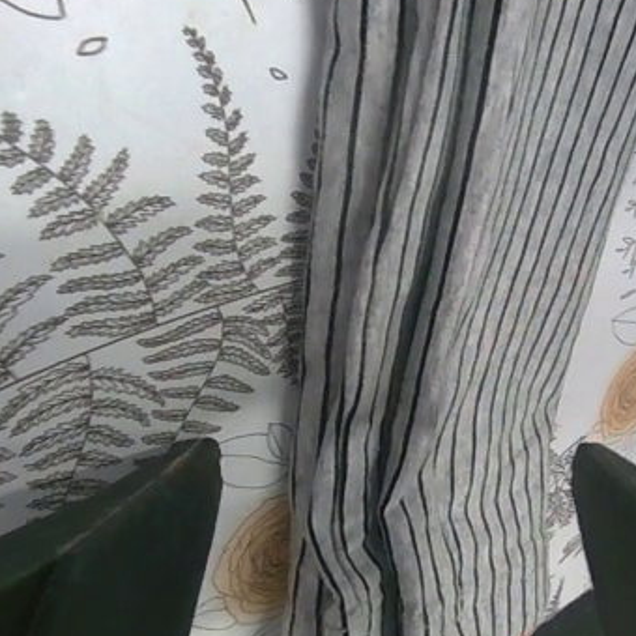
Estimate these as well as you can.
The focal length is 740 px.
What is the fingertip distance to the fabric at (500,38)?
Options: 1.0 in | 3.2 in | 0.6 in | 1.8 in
3.2 in
